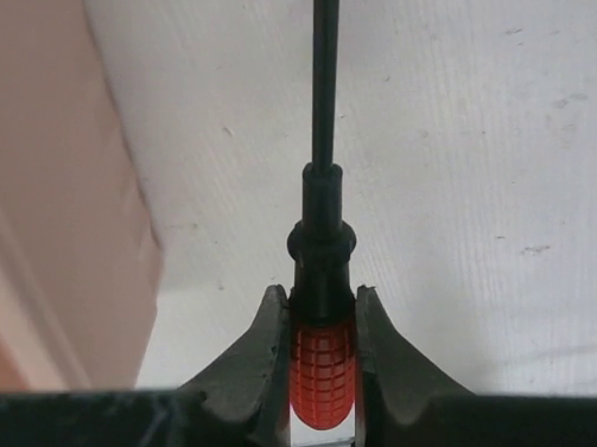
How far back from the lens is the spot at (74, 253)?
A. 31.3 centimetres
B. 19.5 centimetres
B
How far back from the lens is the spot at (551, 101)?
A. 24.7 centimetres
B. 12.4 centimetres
A
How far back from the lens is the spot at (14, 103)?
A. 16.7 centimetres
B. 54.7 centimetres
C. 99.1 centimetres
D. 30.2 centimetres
A
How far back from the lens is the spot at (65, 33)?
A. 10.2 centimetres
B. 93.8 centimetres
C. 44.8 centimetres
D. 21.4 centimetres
D
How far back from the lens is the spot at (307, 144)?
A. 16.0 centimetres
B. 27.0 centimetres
B
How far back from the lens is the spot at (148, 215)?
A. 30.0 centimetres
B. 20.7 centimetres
A
